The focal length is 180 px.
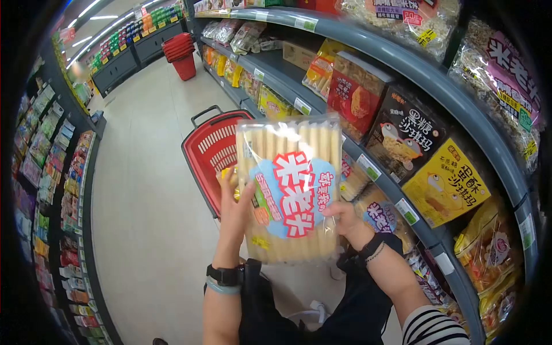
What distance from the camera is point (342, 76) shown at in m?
0.375

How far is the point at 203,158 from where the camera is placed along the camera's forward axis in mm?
757

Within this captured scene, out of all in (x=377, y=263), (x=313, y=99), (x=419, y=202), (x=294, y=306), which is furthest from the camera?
(x=294, y=306)

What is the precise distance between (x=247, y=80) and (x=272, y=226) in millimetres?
956

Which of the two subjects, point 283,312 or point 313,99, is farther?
point 283,312

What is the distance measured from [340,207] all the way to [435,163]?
224mm

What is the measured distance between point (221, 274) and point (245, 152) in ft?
0.734

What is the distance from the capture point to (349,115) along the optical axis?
1.412 ft

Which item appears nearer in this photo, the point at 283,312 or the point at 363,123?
the point at 363,123

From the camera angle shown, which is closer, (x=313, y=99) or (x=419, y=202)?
(x=419, y=202)

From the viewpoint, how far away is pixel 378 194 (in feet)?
1.812

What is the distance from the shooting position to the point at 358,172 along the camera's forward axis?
60.9 centimetres

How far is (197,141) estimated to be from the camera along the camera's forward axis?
0.680 meters

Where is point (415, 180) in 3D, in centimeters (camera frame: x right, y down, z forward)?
(30.5, 1.7, 32.0)

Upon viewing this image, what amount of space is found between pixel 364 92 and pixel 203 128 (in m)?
0.621

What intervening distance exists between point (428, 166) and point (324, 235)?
0.864 ft

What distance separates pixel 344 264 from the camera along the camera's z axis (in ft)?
1.060

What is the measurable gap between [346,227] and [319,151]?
15.8 centimetres

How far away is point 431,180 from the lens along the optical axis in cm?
27.5

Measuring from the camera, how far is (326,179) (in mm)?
290

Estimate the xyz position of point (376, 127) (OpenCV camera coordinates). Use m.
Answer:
(0.225, -0.108, 0.371)

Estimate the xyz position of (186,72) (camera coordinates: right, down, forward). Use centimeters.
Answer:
(-89.6, -93.4, 128.4)

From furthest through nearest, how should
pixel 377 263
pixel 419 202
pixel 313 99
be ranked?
1. pixel 313 99
2. pixel 419 202
3. pixel 377 263
